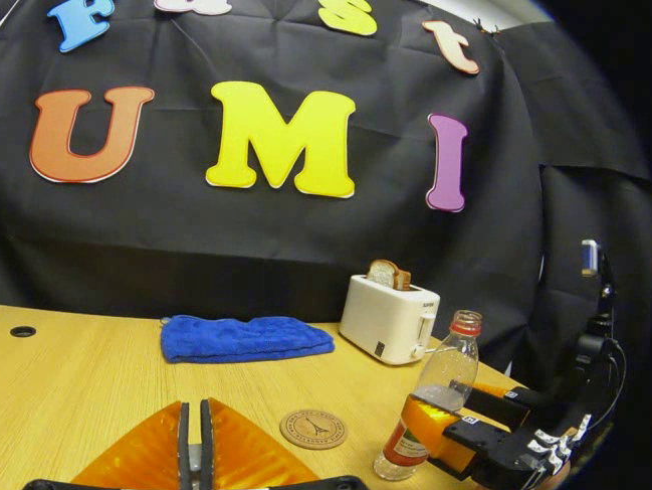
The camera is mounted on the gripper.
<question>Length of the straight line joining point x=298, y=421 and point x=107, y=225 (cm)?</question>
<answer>It's about 58.7 cm.</answer>
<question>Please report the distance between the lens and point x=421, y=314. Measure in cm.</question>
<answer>I'd say 60.3 cm.</answer>
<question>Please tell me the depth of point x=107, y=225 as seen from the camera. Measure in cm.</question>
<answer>It's roughly 57.8 cm from the lens.</answer>
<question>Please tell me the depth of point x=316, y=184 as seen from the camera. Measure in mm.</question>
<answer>Its depth is about 747 mm.</answer>
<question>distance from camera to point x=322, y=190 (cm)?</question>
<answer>It's roughly 75.2 cm from the lens.</answer>
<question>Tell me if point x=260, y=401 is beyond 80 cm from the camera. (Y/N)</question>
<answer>N.</answer>
